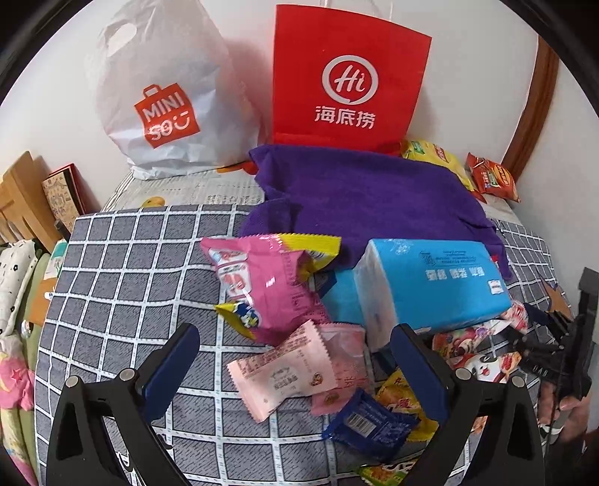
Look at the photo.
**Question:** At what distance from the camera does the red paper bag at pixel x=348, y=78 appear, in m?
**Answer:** About 0.253 metres.

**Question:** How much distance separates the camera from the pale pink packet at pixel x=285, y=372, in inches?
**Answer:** About 5.8 inches.

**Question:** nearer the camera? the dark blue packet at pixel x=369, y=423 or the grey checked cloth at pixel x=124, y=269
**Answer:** The dark blue packet.

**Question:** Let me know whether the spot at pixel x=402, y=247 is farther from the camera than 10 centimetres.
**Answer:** Yes.

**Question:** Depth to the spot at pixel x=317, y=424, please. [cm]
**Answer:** About 14.2 centimetres.

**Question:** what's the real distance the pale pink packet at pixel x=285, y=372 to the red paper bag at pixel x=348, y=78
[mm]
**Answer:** About 369 millimetres.

